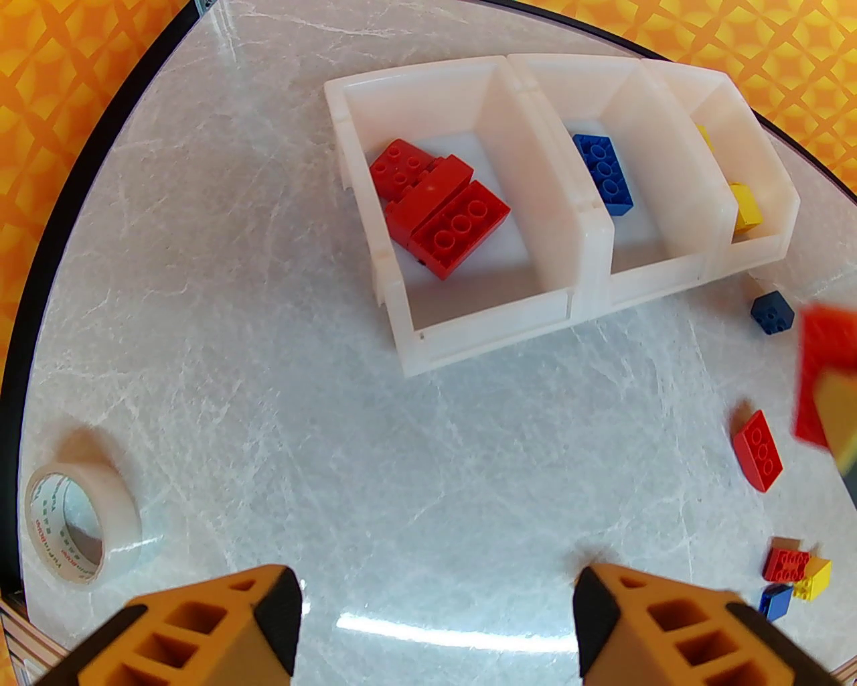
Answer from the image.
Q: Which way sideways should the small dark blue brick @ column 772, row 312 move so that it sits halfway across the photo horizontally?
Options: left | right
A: left
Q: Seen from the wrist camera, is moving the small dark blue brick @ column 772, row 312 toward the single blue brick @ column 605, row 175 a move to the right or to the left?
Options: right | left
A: left
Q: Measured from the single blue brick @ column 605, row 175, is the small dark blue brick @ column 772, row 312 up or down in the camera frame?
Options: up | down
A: down
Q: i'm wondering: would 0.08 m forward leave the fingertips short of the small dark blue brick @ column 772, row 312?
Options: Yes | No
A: Yes
